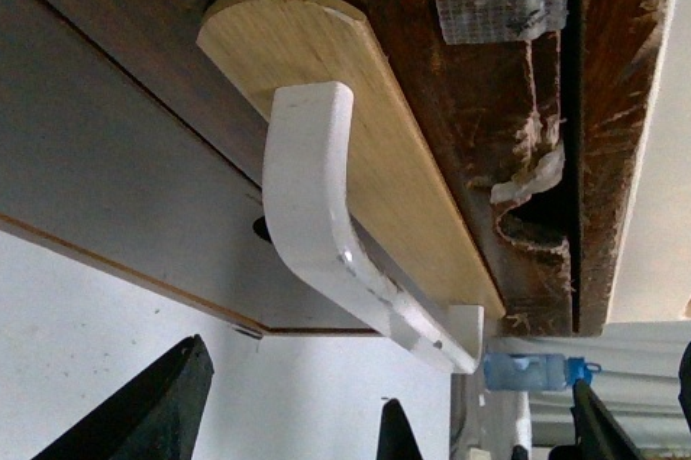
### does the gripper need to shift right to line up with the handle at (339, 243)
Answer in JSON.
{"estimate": false}

